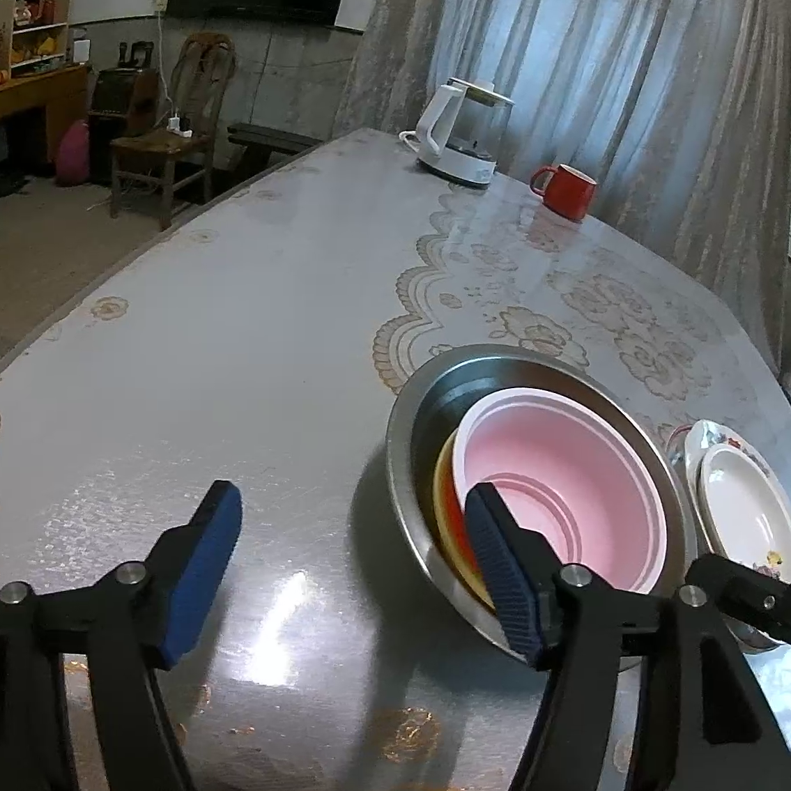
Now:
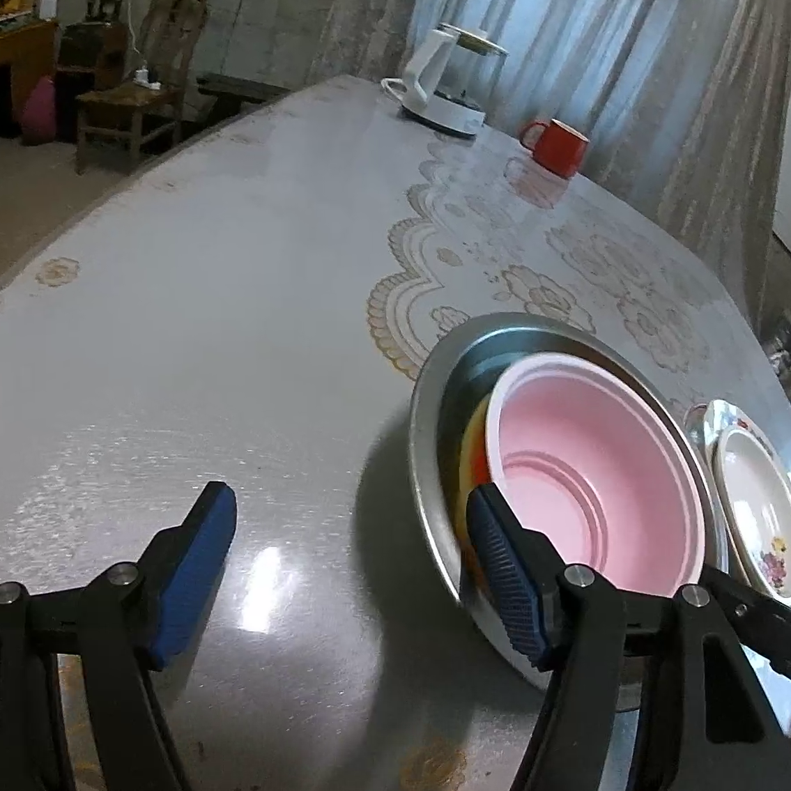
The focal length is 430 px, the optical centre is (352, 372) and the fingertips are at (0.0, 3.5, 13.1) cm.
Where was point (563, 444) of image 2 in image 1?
[535, 466]
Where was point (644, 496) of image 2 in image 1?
[614, 512]
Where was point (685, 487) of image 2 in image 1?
[651, 505]
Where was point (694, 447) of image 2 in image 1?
[671, 467]
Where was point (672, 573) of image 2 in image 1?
[631, 582]
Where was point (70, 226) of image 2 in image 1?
[118, 270]
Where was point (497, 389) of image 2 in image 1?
[465, 420]
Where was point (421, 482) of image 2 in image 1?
[399, 498]
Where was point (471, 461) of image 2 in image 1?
[443, 481]
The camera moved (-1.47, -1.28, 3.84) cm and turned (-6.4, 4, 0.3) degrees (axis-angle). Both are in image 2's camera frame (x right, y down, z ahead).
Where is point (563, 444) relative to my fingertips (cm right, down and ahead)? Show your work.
In image 1: (535, 466)
Lens distortion: significant, but it mostly cancels in the depth
Corrected for the turn = (535, 466) rotated by (6.4, -4, -0.3) degrees = (498, 414)
Shift in x = 498 - 563 = -65 px
Pixels from centre = 498 - 352 = 146 px
Depth = (focal length · move right - pixels from centre · move ahead) / shift = (430 · (-1.47) - 146 · 3.84) / (-65) = (-632.1 - 560.64) / (-65) = -1192.74 / (-65) = 18.3 cm
Right of the camera ≈ 10.0 cm
Down from the camera ≈ 3.4 cm
Offset = (right, down, depth) - fingertips = (10.0, 3.4, 18.3) - (0.0, 3.5, 13.1) = (10.0, -0.1, 5.2) cm
If I closed now, would that point be between the fingertips? no
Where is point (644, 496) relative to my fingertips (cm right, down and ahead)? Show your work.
In image 1: (614, 512)
Lens distortion: too large to triangulate
Estimated depth ≈ 15.8 cm
Right of the camera ≈ 13.5 cm
Down from the camera ≈ 5.7 cm
Offset = (right, down, depth) - fingertips = (13.5, 5.7, 15.8) - (0.0, 3.5, 13.1) = (13.5, 2.2, 2.7) cm
If I closed now, would that point be between the fingertips? no
